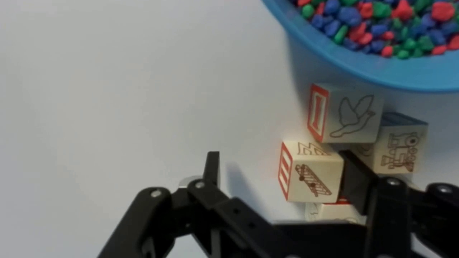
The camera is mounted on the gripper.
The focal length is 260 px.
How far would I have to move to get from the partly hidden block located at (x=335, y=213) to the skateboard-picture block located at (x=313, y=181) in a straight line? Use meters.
0.029
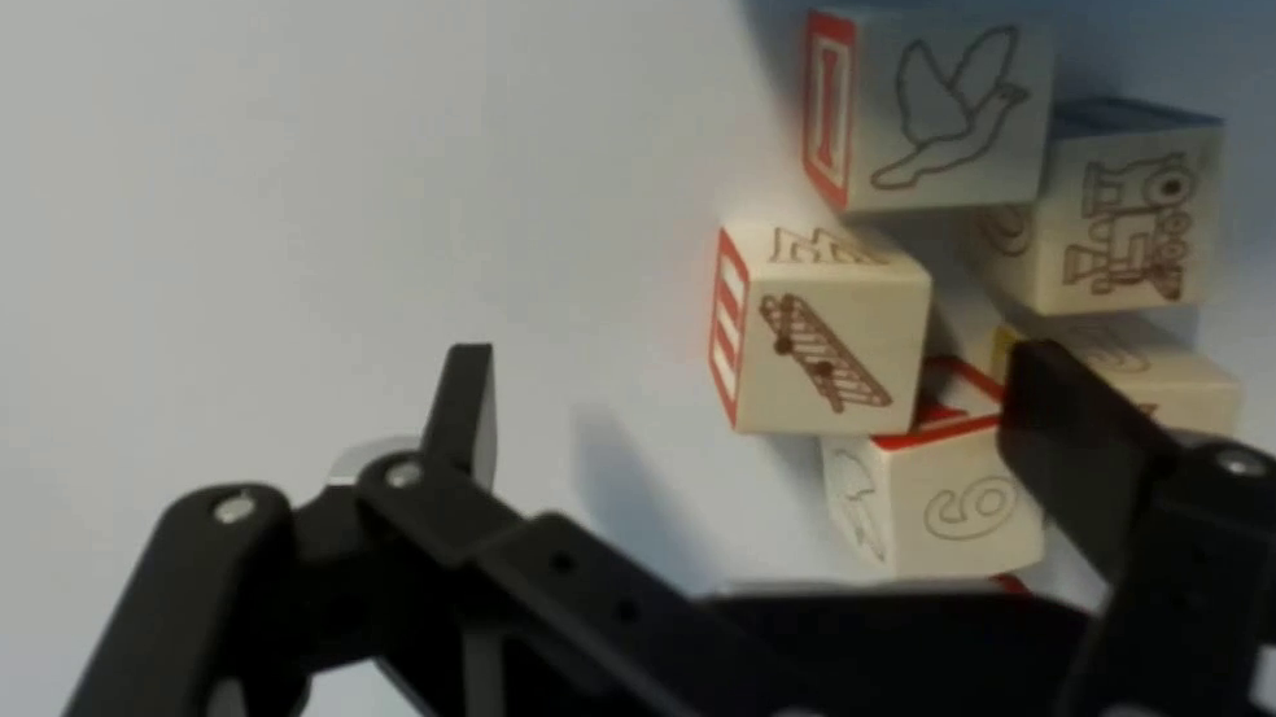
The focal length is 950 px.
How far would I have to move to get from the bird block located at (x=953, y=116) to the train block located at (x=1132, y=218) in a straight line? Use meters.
0.035
